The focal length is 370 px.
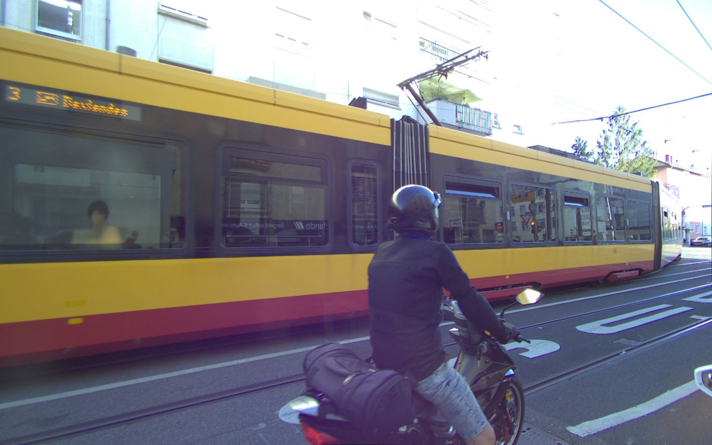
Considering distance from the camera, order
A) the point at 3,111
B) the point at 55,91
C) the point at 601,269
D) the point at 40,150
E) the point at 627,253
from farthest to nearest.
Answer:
the point at 627,253 > the point at 601,269 > the point at 40,150 > the point at 55,91 > the point at 3,111

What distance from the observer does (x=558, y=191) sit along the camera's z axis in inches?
341

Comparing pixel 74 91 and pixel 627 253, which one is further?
pixel 627 253

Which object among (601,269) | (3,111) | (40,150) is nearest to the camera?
(3,111)

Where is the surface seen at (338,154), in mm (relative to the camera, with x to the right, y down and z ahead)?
(-283, -959, 5123)

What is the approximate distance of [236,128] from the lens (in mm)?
4445

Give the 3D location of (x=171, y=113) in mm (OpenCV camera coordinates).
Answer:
(-2086, -1196, 4075)

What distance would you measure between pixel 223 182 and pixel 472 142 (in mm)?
4681

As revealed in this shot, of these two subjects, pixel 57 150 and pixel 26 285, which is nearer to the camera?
pixel 26 285

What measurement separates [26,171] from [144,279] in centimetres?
306

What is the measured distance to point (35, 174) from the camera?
17.1ft

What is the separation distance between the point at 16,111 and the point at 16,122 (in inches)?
4.7

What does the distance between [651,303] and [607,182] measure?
12.7 ft

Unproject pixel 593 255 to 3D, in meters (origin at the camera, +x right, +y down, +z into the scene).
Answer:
(6.19, 0.76, 9.62)

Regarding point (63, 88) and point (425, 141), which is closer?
point (63, 88)

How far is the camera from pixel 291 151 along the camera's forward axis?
15.6 ft

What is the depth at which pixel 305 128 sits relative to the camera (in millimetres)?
4921

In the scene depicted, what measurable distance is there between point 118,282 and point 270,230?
74.6 inches

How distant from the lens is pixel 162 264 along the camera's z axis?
12.8ft

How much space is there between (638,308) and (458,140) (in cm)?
471

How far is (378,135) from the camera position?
5.60 m

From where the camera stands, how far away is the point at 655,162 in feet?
191

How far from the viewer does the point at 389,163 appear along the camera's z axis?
566 cm
